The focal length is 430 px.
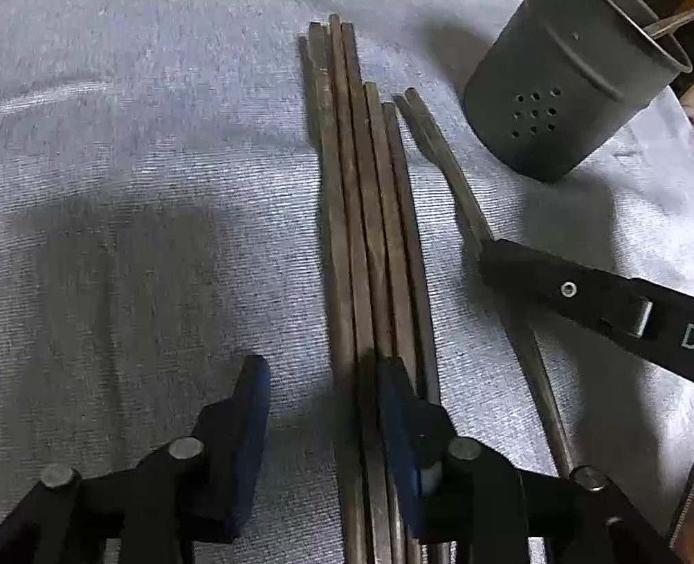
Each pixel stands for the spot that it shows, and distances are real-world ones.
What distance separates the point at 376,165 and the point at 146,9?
0.147 metres

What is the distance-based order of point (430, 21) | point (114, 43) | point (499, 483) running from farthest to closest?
1. point (430, 21)
2. point (114, 43)
3. point (499, 483)

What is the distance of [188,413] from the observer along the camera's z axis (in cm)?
11.6

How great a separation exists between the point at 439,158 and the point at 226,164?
91mm

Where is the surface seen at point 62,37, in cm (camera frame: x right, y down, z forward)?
(-13.6, -11.8, 14.6)

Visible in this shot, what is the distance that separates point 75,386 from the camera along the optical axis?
4.20 inches

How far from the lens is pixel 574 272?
0.126 metres

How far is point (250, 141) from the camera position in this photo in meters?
0.155

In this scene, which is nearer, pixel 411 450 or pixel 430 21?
pixel 411 450

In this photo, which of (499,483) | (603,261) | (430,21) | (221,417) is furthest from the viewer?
(430,21)

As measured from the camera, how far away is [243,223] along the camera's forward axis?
0.143 metres

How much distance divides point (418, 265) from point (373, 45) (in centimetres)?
13.0

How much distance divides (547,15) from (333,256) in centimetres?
13.1

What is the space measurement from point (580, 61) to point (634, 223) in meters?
0.134

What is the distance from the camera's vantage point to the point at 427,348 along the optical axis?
14.2 centimetres

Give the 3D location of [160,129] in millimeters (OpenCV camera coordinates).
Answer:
(-71, -58, 144)

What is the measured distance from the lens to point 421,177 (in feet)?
0.571

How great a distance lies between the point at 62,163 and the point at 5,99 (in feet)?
0.180

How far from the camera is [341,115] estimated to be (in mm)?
162

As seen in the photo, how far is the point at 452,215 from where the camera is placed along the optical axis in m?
0.172

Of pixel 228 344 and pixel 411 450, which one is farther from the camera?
pixel 228 344

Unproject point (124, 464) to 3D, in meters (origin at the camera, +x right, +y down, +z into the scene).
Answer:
(-0.064, 0.055, 0.105)

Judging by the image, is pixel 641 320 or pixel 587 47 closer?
pixel 641 320
